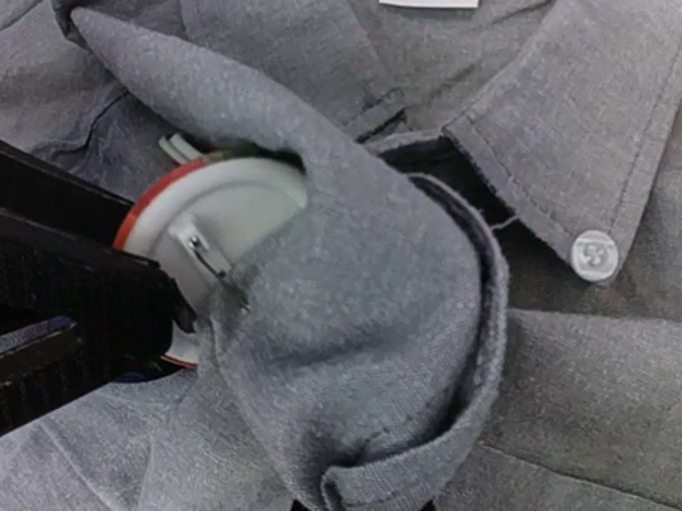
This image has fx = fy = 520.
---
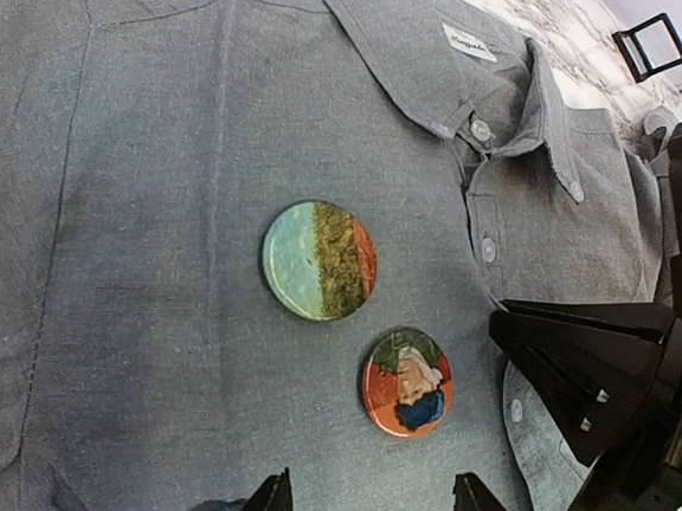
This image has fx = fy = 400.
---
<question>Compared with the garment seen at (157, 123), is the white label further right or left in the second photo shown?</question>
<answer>right</answer>
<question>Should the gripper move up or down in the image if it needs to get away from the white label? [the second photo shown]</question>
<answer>down</answer>
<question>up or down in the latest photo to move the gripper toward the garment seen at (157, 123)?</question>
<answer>up</answer>
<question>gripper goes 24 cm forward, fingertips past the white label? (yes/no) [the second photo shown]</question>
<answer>yes</answer>
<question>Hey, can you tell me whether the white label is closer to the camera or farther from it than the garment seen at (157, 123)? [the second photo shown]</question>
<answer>farther</answer>
